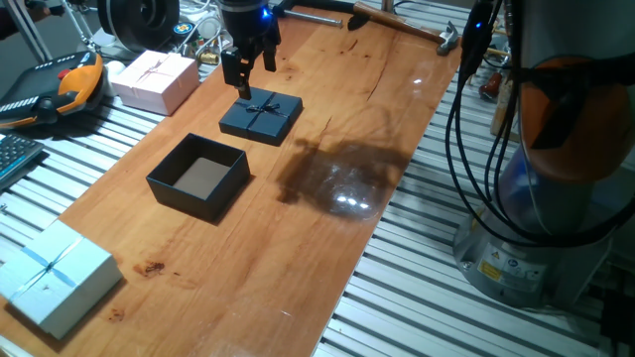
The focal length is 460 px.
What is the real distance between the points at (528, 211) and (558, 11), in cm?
30.3
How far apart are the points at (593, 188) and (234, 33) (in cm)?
55.1
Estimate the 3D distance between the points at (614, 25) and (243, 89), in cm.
54.2
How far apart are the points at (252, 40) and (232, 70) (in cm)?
6.5
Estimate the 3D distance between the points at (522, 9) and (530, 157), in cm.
16.4
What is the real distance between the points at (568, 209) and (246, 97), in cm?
54.0
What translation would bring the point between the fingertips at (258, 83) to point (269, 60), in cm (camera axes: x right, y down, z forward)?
1.9, -4.4, 0.7
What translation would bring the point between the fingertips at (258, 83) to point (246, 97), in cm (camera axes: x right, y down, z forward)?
-1.6, 3.2, -3.6
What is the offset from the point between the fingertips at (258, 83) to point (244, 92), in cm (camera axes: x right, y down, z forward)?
-1.8, 2.5, -4.7
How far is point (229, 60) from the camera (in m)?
0.734
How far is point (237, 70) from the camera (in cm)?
74.5
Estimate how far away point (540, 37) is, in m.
0.480
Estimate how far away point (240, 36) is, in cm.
73.0
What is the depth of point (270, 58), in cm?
84.4
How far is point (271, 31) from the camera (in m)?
0.819
